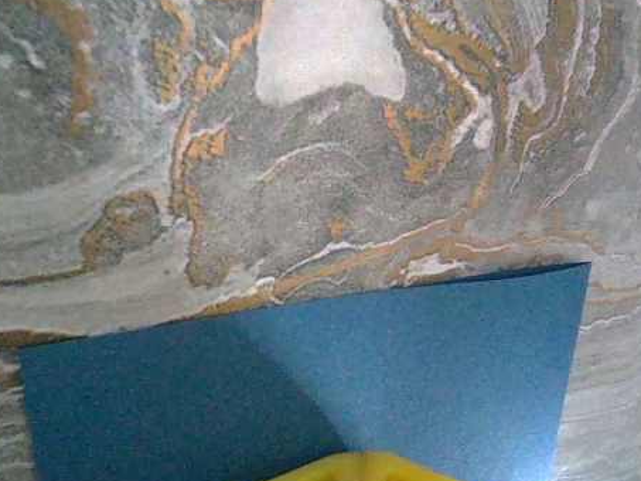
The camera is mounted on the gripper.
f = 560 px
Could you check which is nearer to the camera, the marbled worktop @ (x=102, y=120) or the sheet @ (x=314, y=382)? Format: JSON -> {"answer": "marbled worktop"}
